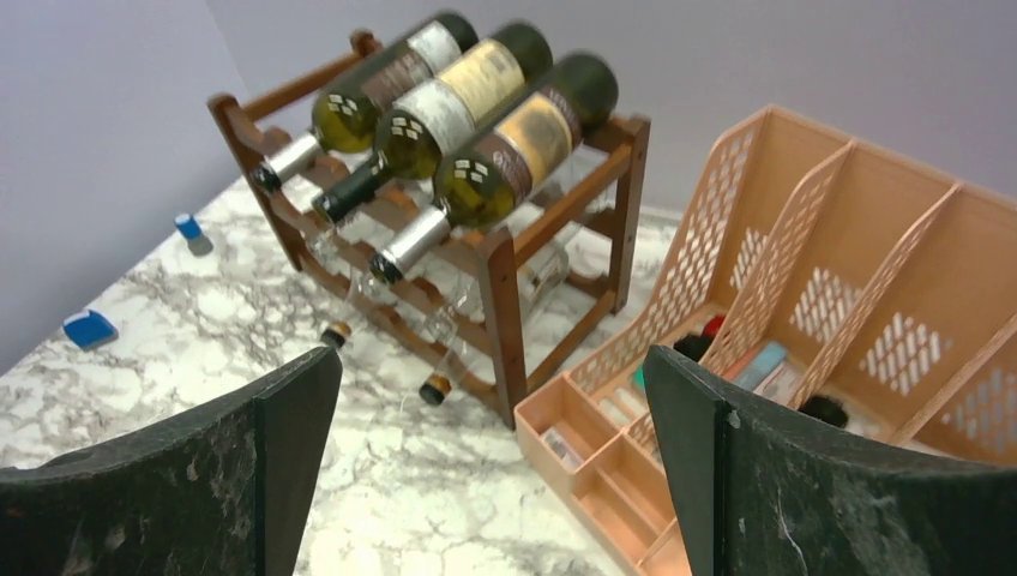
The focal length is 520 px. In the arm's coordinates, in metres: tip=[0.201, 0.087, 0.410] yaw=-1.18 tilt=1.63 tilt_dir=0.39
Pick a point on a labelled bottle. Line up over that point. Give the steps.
Labelled bottle: pixel (492, 173)
Spot straight below the gripper: below the picture
Gap right in the picture ≈ -0.019 m
Gap up in the picture ≈ 0.263 m
Picture right, in the arm's axes = (cos(yaw), sin(yaw)) = (cos(-1.18), sin(-1.18)) = (0.381, -0.925)
Picture up, in the arm's axes = (-sin(yaw), cos(yaw)) = (0.925, 0.381)
Move = gap right × picture right + gap up × picture up = -0.019 × (0.381, -0.925) + 0.263 × (0.925, 0.381) = (0.236, 0.118) m
Goal = tip + move = (0.201, 0.087) + (0.236, 0.118) = (0.437, 0.205) m
Length of the move = √(0.236² + 0.118²) = 0.264 m
Already lined up (within 0.02 m)? 0.264 ≥ 0.02, so no
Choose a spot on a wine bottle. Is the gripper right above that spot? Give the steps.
Wine bottle: pixel (357, 96)
Spot straight below the gripper: below the picture
Gap right in the picture ≈ -0.155 m
Gap up in the picture ≈ 0.400 m
Picture right, in the arm's axes = (cos(yaw), sin(yaw)) = (cos(-1.18), sin(-1.18)) = (0.381, -0.925)
Picture up, in the arm's axes = (-sin(yaw), cos(yaw)) = (0.925, 0.381)
Move = gap right × picture right + gap up × picture up = -0.155 × (0.381, -0.925) + 0.400 × (0.925, 0.381) = (0.311, 0.296) m
Goal = tip + move = (0.201, 0.087) + (0.311, 0.296) = (0.512, 0.383) m
Length of the move = √(0.311² + 0.296²) = 0.429 m
Lined up (within 0.02 m)? 0.429 ≥ 0.02, so no
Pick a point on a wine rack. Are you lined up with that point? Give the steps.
Wine rack: pixel (488, 255)
Spot straight below the gripper: below the picture
Gap right in the picture ≈ -0.021 m
Gap up in the picture ≈ 0.190 m
Picture right, in the arm's axes = (cos(yaw), sin(yaw)) = (cos(-1.18), sin(-1.18)) = (0.381, -0.925)
Picture up, in the arm's axes = (-sin(yaw), cos(yaw)) = (0.925, 0.381)
Move = gap right × picture right + gap up × picture up = -0.021 × (0.381, -0.925) + 0.190 × (0.925, 0.381) = (0.168, 0.092) m
Goal = tip + move = (0.201, 0.087) + (0.168, 0.092) = (0.369, 0.179) m
Length of the move = √(0.168² + 0.092²) = 0.192 m
Lined up (within 0.02 m)? 0.192 ≥ 0.02, so no
